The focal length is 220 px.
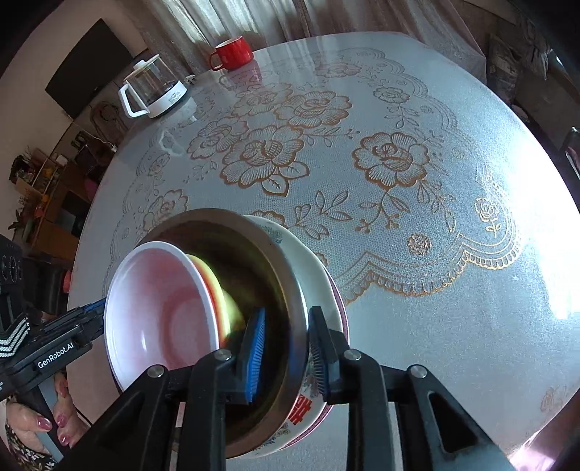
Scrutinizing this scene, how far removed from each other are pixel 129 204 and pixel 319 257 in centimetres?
34.8

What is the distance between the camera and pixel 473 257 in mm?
146

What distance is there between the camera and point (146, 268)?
0.430 feet

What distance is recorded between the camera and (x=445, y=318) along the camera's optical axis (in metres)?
0.139

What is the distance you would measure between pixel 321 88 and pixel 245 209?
25.0 centimetres

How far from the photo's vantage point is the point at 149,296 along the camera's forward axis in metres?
0.141

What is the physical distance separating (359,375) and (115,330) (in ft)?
0.540

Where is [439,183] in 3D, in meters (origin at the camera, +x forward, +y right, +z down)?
(0.179, 0.157, -0.071)

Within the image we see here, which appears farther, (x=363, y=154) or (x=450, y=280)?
(x=363, y=154)

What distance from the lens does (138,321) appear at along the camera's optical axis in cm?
13.8

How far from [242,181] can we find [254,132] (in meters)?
0.093

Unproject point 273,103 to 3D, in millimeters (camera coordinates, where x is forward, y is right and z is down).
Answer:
(305, -20, -246)

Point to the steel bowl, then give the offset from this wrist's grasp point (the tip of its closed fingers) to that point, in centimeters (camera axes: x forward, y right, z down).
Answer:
[290,300], offset (-2.2, 0.1, -1.3)

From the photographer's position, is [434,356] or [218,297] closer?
[218,297]

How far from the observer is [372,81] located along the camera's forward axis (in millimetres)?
267

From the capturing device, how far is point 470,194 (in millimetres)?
164

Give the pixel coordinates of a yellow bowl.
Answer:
[232,308]

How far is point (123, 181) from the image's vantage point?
375 millimetres

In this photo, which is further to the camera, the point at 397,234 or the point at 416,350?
the point at 397,234
